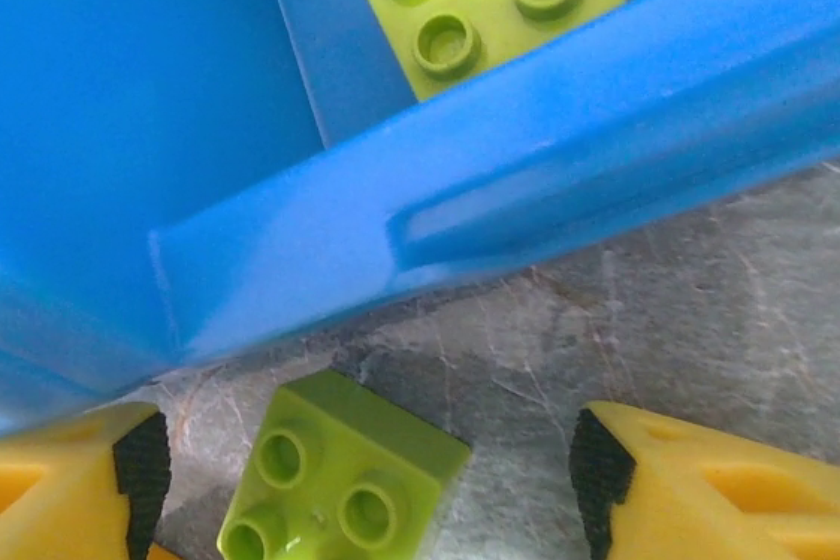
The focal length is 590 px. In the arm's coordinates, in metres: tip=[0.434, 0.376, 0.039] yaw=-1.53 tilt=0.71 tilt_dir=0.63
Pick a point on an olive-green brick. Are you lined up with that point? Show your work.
Olive-green brick: pixel (340, 483)
Spot straight below the gripper: (370, 428)
Gap right in the picture ~ -0.003 m
Gap up in the picture ~ -0.008 m
Picture right, in the arm's axes = (cos(yaw), sin(yaw)) = (cos(-1.53), sin(-1.53)) = (0.041, -0.999)
Picture up, in the arm's axes = (-sin(yaw), cos(yaw)) = (0.999, 0.041)
Move = gap right * picture right + gap up * picture up = -0.003 * (0.041, -0.999) + (-0.008) * (0.999, 0.041) = (-0.008, 0.003) m
New position = tip + move = (0.434, 0.376) + (-0.008, 0.003) = (0.426, 0.379) m
Distance to move = sqrt((-0.008)**2 + 0.003**2) = 0.009 m
Lined up (within 0.02 m)? 0.009 < 0.02, so yes
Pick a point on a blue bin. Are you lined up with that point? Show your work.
Blue bin: pixel (556, 169)
Spot straight below the gripper: (370, 428)
Gap right in the picture ~ 0.035 m
Gap up in the picture ~ 0.034 m
Picture right, in the arm's axes = (cos(yaw), sin(yaw)) = (cos(-1.53), sin(-1.53)) = (0.041, -0.999)
Picture up, in the arm's axes = (-sin(yaw), cos(yaw)) = (0.999, 0.041)
Move = gap right * picture right + gap up * picture up = 0.035 * (0.041, -0.999) + 0.034 * (0.999, 0.041) = (0.035, -0.034) m
New position = tip + move = (0.434, 0.376) + (0.035, -0.034) = (0.469, 0.342) m
Distance to move = sqrt(0.035**2 + (-0.034)**2) = 0.049 m
Lined up (within 0.02 m)? 0.049 >= 0.02, so no
